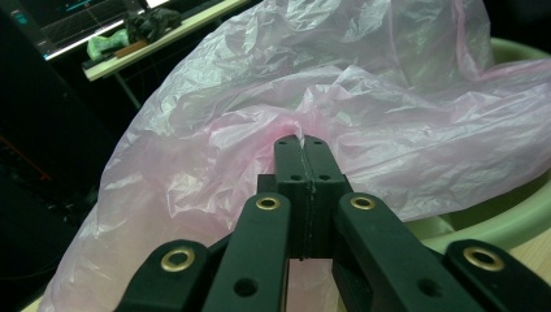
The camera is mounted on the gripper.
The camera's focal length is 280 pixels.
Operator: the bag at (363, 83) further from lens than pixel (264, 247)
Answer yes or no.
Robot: yes
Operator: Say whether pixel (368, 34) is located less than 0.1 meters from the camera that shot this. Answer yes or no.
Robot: no
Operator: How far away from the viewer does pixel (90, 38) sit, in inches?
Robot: 58.4
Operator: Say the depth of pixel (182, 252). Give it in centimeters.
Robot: 6.2
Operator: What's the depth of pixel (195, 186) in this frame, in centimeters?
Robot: 16.3
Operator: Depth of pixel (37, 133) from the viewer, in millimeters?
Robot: 1483
